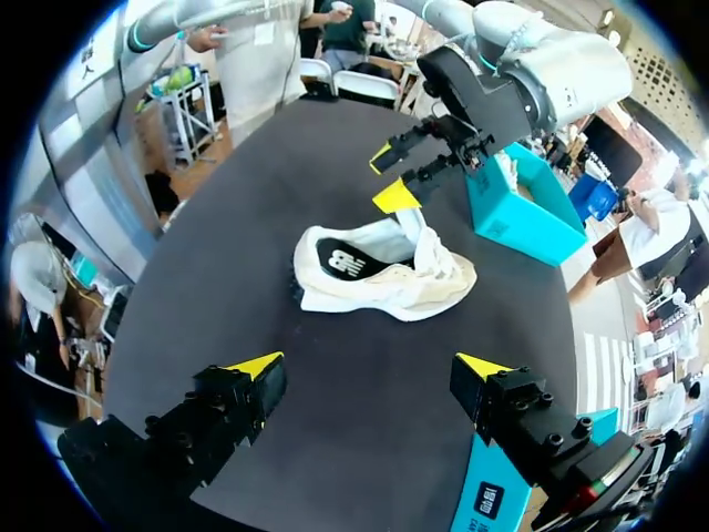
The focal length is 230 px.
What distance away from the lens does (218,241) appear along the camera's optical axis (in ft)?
1.17

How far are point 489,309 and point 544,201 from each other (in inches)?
19.54

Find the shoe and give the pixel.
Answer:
(377, 270)

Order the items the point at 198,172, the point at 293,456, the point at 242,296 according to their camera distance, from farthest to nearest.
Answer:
the point at 198,172
the point at 242,296
the point at 293,456

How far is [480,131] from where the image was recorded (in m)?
0.16

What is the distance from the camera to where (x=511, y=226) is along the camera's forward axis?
440mm

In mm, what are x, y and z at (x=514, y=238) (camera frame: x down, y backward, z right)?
(-79, -468, 338)

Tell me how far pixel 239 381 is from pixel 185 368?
0.31m

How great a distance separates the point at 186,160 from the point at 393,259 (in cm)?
226.8

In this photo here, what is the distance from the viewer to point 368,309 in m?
0.35

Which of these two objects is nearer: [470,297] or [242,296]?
[242,296]

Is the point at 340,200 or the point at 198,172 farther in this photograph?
the point at 198,172

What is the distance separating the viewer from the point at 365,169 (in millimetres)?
521

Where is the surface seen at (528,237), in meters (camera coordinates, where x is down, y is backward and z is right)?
(-0.082, -0.451, 0.372)

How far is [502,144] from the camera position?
6.76 inches

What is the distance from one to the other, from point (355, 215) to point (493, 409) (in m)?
0.41

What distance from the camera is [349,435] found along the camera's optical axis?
25.8cm

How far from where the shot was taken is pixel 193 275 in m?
0.32
